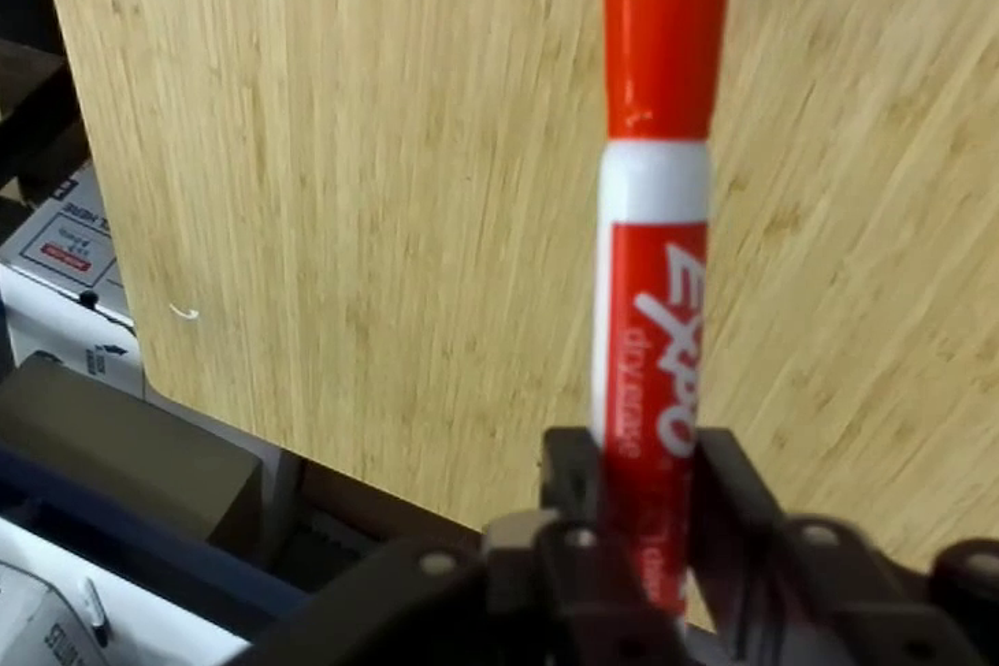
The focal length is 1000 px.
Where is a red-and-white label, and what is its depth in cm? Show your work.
Pixel: (657, 249)
Opposite edges: (605, 415), (695, 418)
Span in pixels = sqrt((695 - 605)**2 + (418 - 415)**2) = 90 px
True span ~ 1.4 cm
Depth = focal length * true span / span in pixels = 1000 * 1.4 / 90 = 15.6 cm
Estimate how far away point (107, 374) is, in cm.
104.2
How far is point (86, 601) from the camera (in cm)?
92.2
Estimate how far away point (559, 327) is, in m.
0.608
